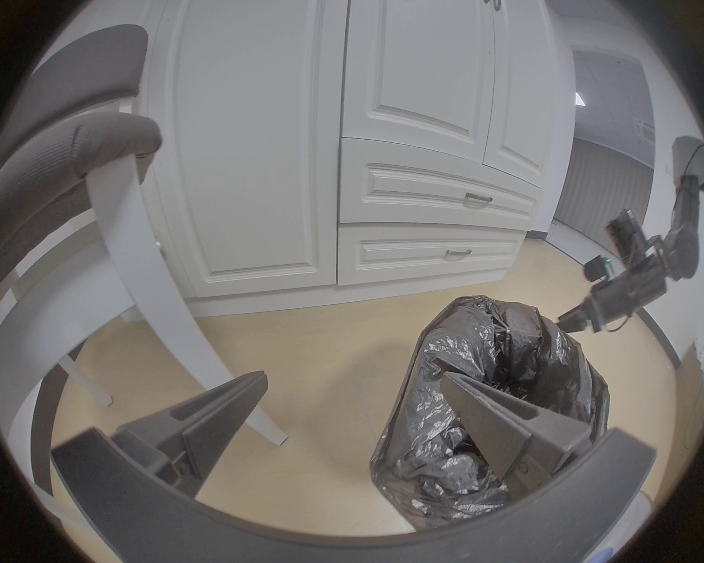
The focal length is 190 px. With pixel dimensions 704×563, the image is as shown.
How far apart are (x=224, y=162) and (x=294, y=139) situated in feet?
0.475

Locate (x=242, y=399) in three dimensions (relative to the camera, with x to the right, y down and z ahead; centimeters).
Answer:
(-4.9, 5.3, 6.9)

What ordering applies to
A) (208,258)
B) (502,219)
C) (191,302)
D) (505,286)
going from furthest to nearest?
(505,286) → (502,219) → (191,302) → (208,258)

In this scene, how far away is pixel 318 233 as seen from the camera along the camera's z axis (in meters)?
0.429

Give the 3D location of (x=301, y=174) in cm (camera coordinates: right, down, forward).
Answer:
(-10.1, -21.6, 34.5)

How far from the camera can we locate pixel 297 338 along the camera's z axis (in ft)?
1.544

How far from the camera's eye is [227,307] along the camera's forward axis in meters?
0.488

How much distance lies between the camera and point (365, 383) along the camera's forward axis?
38.4 centimetres

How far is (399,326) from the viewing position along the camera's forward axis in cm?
52.5

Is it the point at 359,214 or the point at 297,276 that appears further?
the point at 297,276

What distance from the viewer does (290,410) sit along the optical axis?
1.059 ft

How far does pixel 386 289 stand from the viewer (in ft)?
1.960

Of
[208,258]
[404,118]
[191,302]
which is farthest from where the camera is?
[191,302]

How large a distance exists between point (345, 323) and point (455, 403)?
46.3 centimetres

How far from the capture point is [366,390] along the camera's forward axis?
37.0cm

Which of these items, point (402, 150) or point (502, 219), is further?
point (502, 219)

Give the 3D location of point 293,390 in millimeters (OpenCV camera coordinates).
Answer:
(-122, 230, 357)

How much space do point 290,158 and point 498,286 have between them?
0.904 meters

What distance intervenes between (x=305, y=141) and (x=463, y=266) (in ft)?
2.016

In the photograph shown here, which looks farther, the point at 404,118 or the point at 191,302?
the point at 191,302

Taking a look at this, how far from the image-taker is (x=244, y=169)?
0.309 meters

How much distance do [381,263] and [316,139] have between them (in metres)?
0.347

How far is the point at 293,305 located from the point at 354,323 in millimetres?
186
